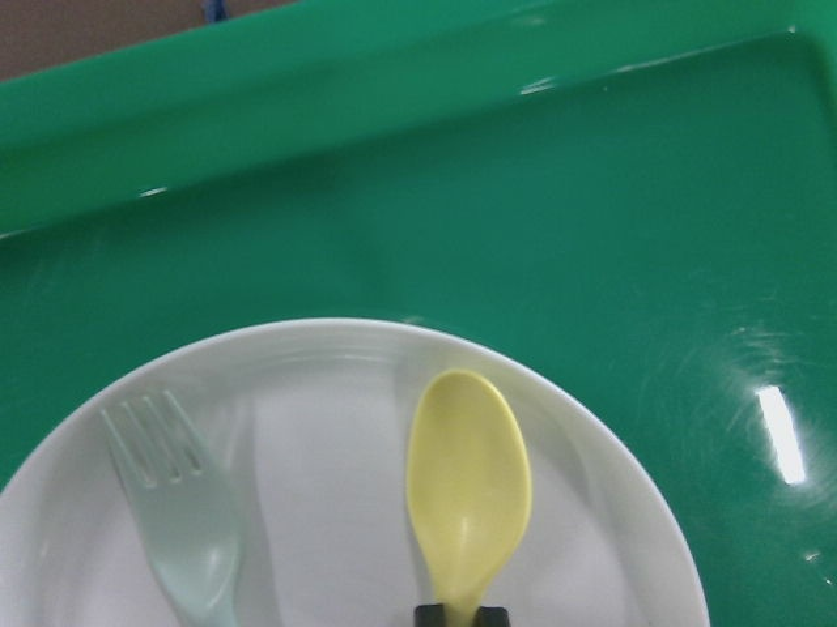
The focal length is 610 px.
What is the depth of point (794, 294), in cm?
16.9
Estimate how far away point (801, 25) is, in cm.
16.2
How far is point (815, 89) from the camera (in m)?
0.17
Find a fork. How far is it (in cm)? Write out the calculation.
Pixel: (178, 493)
Edge pixels: (139, 528), (232, 496)
Span in pixels = sqrt((232 - 139)^2 + (528 - 496)^2) = 98 px
Actual span ≈ 2.4 cm
Depth = focal length * actual span / span in pixels = 610 * 2.4 / 98 = 14.9 cm
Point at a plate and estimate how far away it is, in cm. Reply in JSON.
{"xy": [301, 404], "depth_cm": 16.2}
